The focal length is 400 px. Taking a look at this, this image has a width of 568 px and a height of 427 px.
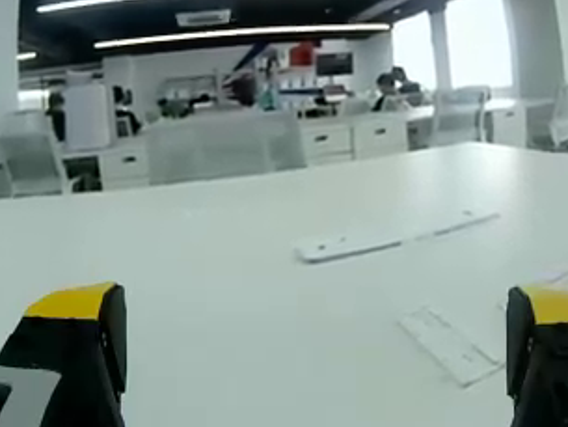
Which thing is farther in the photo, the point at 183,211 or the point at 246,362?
the point at 183,211

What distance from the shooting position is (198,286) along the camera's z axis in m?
0.518

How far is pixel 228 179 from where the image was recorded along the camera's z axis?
3.994ft

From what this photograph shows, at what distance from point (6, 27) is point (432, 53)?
538.2cm

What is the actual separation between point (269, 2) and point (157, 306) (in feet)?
17.611

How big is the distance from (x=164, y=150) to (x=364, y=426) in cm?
107.4

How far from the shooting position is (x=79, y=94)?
2475 mm

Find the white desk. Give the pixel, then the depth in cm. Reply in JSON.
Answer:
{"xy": [166, 304], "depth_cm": 46.1}

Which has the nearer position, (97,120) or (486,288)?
(486,288)

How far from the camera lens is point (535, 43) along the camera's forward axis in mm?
3413

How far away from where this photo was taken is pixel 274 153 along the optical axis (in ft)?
3.954

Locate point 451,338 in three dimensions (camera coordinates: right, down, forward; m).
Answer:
(0.143, 0.116, 0.316)

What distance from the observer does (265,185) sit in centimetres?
118.4

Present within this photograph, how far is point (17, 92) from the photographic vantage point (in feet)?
8.713

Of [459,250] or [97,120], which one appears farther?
[97,120]

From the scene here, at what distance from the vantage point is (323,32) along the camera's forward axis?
5177mm

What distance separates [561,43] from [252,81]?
389.8 cm

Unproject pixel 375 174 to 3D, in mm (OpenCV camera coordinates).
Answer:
(256, -107, 1090)
